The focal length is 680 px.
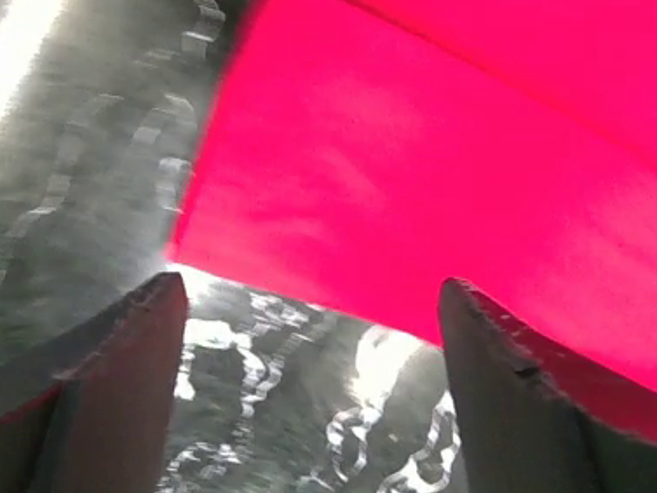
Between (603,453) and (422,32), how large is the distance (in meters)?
0.21

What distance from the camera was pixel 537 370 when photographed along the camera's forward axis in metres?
0.10

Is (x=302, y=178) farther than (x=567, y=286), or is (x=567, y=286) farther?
(x=567, y=286)

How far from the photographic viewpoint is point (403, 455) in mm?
343

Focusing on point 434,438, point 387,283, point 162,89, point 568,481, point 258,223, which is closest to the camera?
point 568,481

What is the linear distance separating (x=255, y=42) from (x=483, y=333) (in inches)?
6.08

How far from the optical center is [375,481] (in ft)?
1.14

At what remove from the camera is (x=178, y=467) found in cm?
32.3

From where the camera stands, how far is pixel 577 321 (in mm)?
319

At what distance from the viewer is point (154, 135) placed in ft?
0.83

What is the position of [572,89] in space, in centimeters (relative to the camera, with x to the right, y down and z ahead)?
(9.8, -6.3, 26.9)

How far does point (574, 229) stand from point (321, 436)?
151 millimetres

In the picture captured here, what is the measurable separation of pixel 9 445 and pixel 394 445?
29.3 centimetres

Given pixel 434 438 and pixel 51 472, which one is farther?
pixel 434 438

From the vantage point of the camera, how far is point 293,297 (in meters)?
0.28

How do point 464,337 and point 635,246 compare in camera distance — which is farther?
point 635,246

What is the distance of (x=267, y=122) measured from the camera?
0.813 feet

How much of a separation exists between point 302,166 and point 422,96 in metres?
0.05

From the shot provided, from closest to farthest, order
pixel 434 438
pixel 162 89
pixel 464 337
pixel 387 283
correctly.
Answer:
pixel 464 337, pixel 162 89, pixel 387 283, pixel 434 438

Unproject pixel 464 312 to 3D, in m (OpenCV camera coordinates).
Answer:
(0.025, 0.012, 0.125)

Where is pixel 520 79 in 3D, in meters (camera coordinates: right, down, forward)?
(0.075, -0.066, 0.263)

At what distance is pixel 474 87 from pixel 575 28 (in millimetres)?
46

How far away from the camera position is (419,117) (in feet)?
0.85
